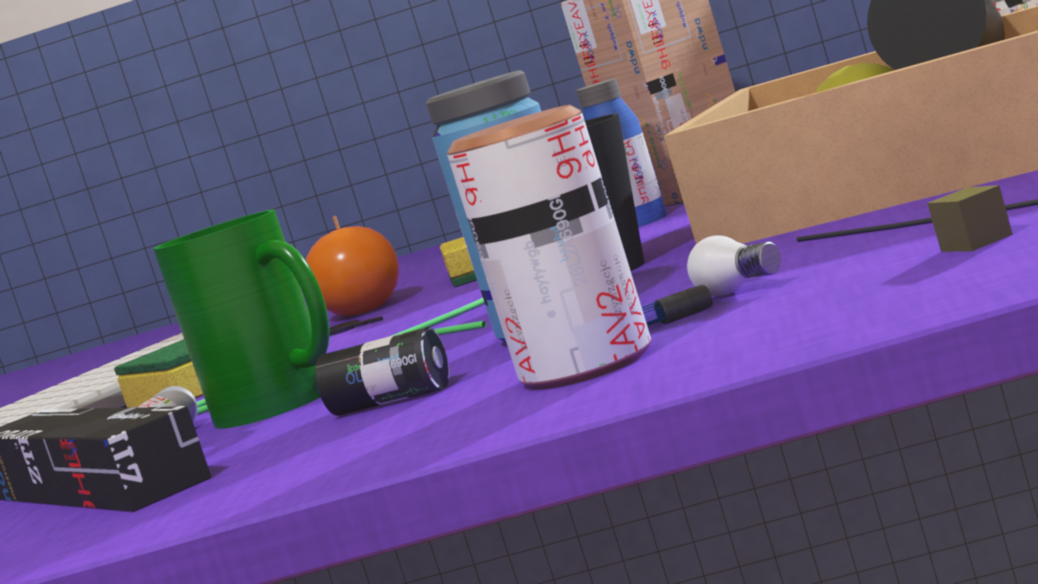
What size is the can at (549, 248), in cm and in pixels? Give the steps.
True size ~ 12.4 cm
Edge pixels: (510, 121), (590, 379)
Size in the image = sqrt((590 - 510)**2 + (379 - 121)**2) = 270 px
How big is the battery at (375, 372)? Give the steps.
True size ~ 6.8 cm
Edge pixels: (317, 387), (447, 355)
Size in the image = sqrt((447 - 317)**2 + (387 - 355)**2) = 134 px
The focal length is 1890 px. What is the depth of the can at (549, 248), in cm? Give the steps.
Depth = focal length * true size / size in the image = 1890 * 12.4 / 270 = 86.8 cm
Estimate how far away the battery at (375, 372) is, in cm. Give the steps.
Depth = focal length * true size / size in the image = 1890 * 6.8 / 134 = 95.9 cm
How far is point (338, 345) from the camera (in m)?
1.24
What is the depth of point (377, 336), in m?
1.23
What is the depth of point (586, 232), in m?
0.87
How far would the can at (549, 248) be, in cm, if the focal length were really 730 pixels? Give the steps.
Depth = focal length * true size / size in the image = 730 * 12.4 / 270 = 33.5 cm
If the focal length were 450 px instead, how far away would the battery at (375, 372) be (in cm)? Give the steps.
Depth = focal length * true size / size in the image = 450 * 6.8 / 134 = 22.8 cm
